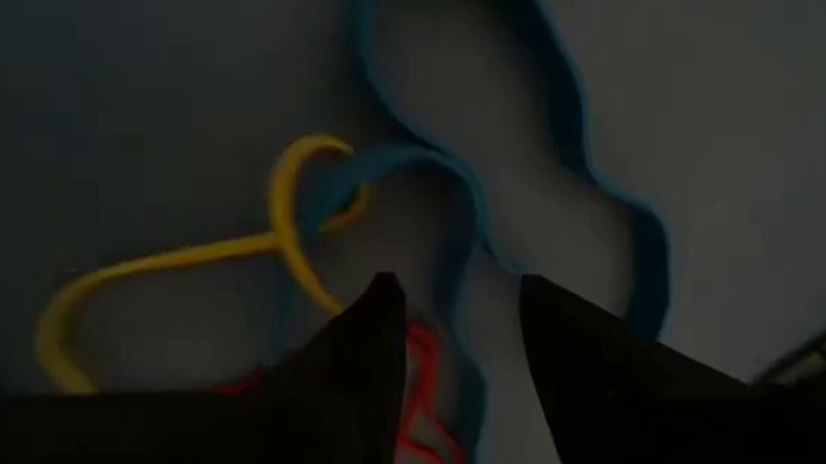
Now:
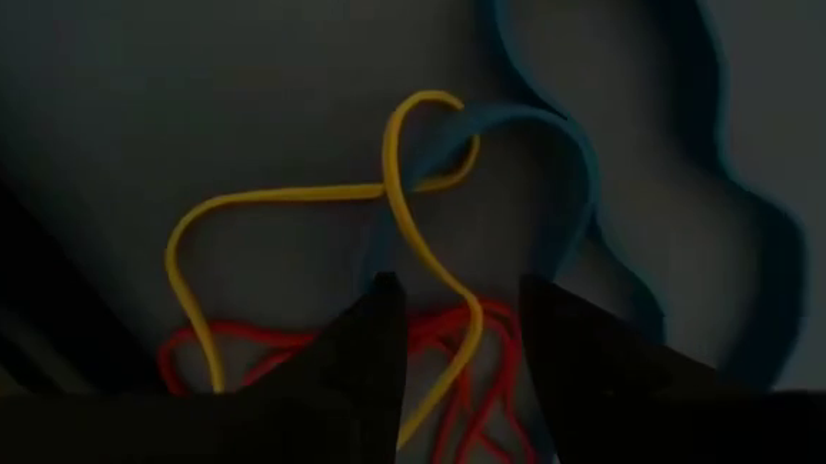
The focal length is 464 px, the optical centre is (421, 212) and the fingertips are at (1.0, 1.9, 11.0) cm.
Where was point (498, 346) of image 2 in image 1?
[417, 364]
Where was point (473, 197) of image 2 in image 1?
[370, 232]
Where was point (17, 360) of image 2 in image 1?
out of view
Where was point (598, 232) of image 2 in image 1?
[491, 251]
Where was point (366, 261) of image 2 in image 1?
[268, 311]
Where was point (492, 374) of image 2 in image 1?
[413, 387]
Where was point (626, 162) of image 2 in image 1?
[510, 182]
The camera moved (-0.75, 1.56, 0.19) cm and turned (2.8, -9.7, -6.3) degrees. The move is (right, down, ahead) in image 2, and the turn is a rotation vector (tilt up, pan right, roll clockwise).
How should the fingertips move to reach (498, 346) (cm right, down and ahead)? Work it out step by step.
In image 1: (417, 364)
Lens distortion: small
With the camera's turn undone = (417, 364) rotated by (-2.8, 9.7, 6.3) degrees = (478, 394)
Parallax in y = 394 − 346 = 48 px
Pixels from centre = 394 − 212 = 182 px
Depth = (focal length × move down − pixels from centre × move ahead) ÷ parallax = (464 × 1.56 − 182 × 0.19) ÷ 48 = (723.84 − 34.58) ÷ 48 = 689.26 ÷ 48 = 14.4 cm
Right of the camera = (x − centre x) × depth ÷ focal length = (498 − 421) × 14.4 ÷ 464 = 2.4 cm
Down from the camera = (y − centre y) × depth ÷ focal length = (346 − 212) × 14.4 ÷ 464 = 4.2 cm
Offset = (right, down, depth) − fingertips = (2.4, 4.2, 14.4) − (1.0, 1.9, 11.0) = (1.4, 2.3, 3.4) cm
Would the fingertips close on that exact spot? no
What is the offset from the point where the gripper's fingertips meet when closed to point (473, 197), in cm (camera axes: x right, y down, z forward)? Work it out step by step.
In image 1: (370, 232)
Lens distortion: small
With the camera's turn undone = (370, 232) rotated by (-2.8, 9.7, 6.3) degrees = (445, 253)
Parallax in y = 253 − 197 = 56 px
Pixels from centre = 253 − 212 = 41 px
Depth = (focal length × move down − pixels from centre × move ahead) ÷ parallax = (464 × 1.56 − 41 × 0.19) ÷ 56 = (723.84 − 7.79) ÷ 56 = 716.05 ÷ 56 = 12.8 cm
Right of the camera = (x − centre x) × depth ÷ focal length = (473 − 421) × 12.8 ÷ 464 = 1.4 cm
Down from the camera = (y − centre y) × depth ÷ focal length = (197 − 212) × 12.8 ÷ 464 = -0.4 cm
Offset = (right, down, depth) − fingertips = (1.4, -0.4, 12.8) − (1.0, 1.9, 11.0) = (0.4, -2.3, 1.8) cm
Would the fingertips close on that exact spot? no
